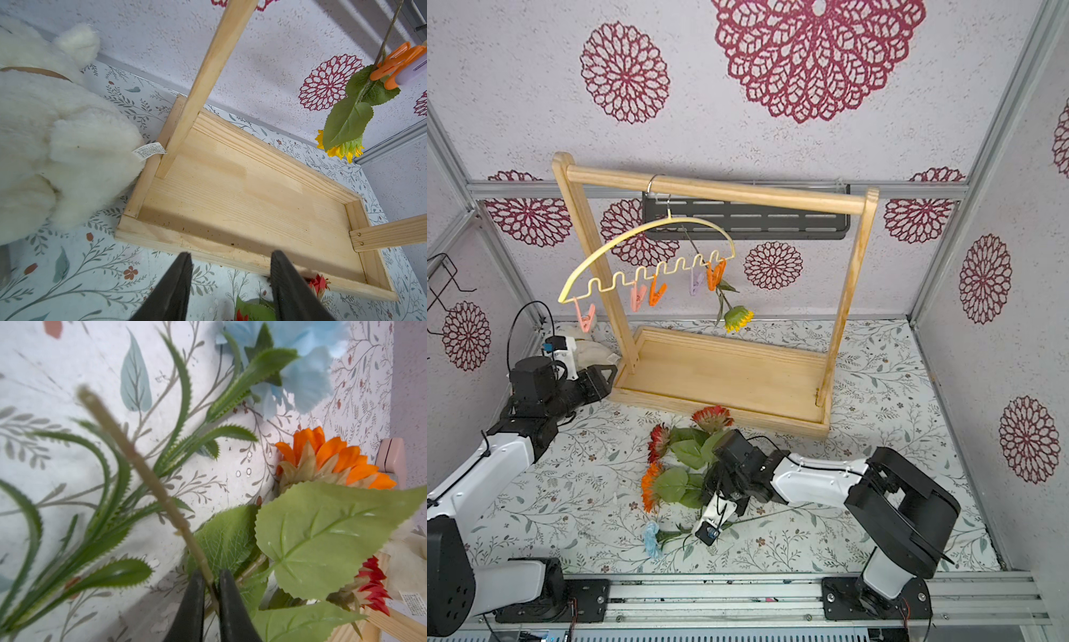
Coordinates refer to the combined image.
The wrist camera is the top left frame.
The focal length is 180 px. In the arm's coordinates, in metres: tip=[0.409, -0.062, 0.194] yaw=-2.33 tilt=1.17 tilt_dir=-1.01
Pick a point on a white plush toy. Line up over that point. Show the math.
White plush toy: at (47, 138)
Going straight down, the gripper lands at: (160, 282)
Error right in the picture ≈ -0.128 m
Error up in the picture ≈ 0.078 m
Picture right, in the arm's axes = (cos(yaw), sin(yaw)) = (cos(-2.33), sin(-2.33)) = (-0.688, -0.725)
Picture up, in the arm's axes = (-sin(yaw), cos(yaw)) = (0.725, -0.688)
Move = error right × picture right + error up × picture up = -0.128 × (-0.688, -0.725) + 0.078 × (0.725, -0.688) = (0.145, 0.039) m
New position = tip + move = (0.409, -0.062) + (0.145, 0.039) = (0.554, -0.023) m
Length of the move = √(0.145² + 0.039²) = 0.150 m
Lined up to begin with (within 0.02 m)? 0.150 ≥ 0.02, so no
